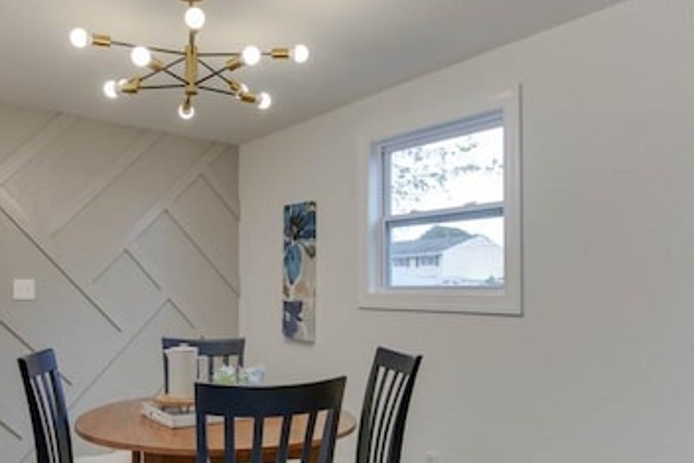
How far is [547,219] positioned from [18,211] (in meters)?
2.92

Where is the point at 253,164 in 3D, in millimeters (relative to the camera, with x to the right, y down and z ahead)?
(-686, -477, 4785)

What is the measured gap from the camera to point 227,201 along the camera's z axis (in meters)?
4.84

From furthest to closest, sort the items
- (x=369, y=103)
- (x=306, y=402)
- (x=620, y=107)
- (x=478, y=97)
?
(x=369, y=103)
(x=478, y=97)
(x=620, y=107)
(x=306, y=402)

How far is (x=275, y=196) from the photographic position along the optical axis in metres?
4.56

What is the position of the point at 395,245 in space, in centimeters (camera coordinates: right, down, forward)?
(26, 8, 379)

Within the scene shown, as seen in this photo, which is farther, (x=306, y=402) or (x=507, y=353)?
(x=507, y=353)

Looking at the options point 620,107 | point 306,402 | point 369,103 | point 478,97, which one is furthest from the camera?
point 369,103

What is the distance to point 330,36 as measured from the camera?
299cm

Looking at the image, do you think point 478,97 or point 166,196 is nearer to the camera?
point 478,97

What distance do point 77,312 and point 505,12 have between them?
116 inches

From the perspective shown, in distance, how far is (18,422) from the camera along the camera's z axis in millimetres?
3695

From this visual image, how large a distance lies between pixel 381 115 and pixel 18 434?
282 centimetres

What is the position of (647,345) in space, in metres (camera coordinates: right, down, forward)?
(1.10, 0.43, 2.59)

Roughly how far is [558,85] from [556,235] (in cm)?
63

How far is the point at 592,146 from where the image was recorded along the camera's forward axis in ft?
9.28

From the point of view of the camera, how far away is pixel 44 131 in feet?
12.9

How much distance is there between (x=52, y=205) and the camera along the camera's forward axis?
3.94 meters

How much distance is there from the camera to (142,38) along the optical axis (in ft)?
9.52

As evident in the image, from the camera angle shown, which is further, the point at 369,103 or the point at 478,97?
the point at 369,103

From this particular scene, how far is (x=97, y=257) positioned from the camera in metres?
4.13

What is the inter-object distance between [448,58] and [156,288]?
242 centimetres

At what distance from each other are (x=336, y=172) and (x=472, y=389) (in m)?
1.56
